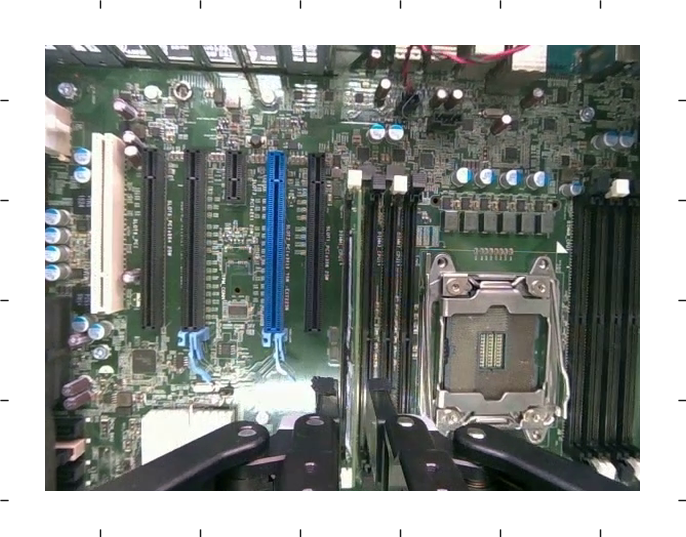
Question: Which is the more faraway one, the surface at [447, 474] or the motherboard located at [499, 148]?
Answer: Of the surface at [447, 474] and the motherboard located at [499, 148], the one farther from the camera is the motherboard located at [499, 148].

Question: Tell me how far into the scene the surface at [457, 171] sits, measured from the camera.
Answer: The distance from the camera to the surface at [457, 171] is 8.2 in.

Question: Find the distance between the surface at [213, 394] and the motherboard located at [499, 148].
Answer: distance from the surface at [213, 394] to the motherboard located at [499, 148] is roughly 7.9 in

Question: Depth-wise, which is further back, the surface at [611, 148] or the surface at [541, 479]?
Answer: Between the surface at [611, 148] and the surface at [541, 479], the greater distance from the camera belongs to the surface at [611, 148].

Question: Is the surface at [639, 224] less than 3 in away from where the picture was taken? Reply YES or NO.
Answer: NO

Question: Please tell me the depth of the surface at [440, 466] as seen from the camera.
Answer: The surface at [440, 466] is at a depth of 3.3 in.

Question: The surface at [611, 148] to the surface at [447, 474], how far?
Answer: The straight-line distance between the surface at [611, 148] and the surface at [447, 474] is 8.5 in.

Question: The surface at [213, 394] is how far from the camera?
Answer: The estimated depth of the surface at [213, 394] from the camera is 8.3 in.

